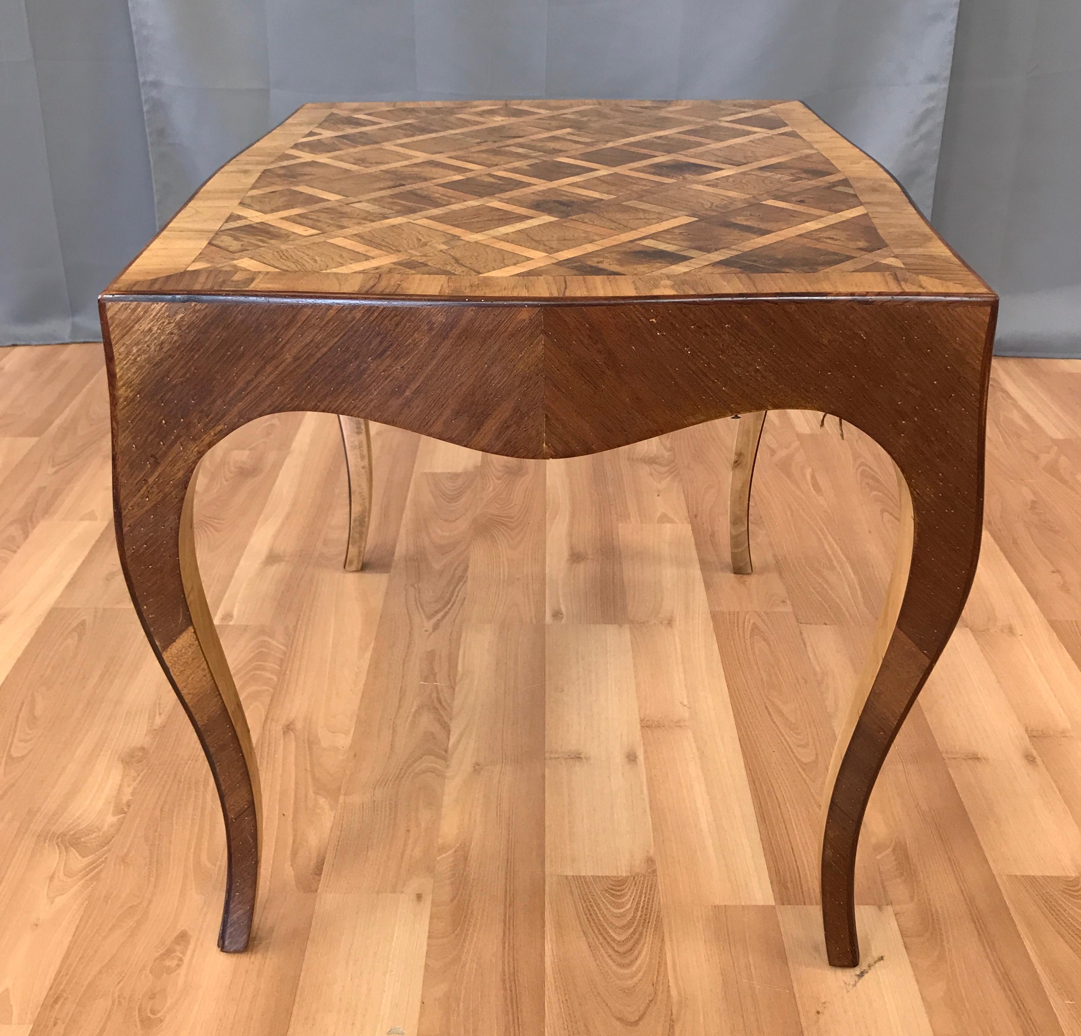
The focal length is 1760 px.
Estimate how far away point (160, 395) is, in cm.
97.8
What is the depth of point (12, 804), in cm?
127.7
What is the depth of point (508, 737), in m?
1.354
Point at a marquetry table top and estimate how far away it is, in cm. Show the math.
Pixel: (550, 204)
Edges: (180, 211), (907, 204)
Size in pixels = √((907 − 180)² + (211 − 204)²) = 727 px
Actual size ≈ 46.0 cm
Distance = focal length × actual size ÷ size in pixels = 1760 × 46.0 ÷ 727 = 111.4 cm
